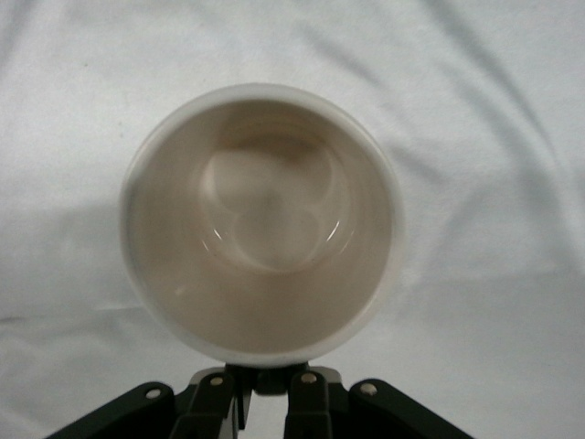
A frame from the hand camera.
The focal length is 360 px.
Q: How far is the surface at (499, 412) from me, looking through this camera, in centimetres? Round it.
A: 29 centimetres
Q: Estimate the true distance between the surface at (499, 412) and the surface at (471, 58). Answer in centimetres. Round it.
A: 28 centimetres
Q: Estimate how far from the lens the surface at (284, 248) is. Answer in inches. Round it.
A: 8 inches
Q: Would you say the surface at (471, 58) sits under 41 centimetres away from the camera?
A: Yes
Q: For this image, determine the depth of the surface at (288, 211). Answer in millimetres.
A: 194 millimetres
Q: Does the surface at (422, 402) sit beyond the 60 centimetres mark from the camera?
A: No
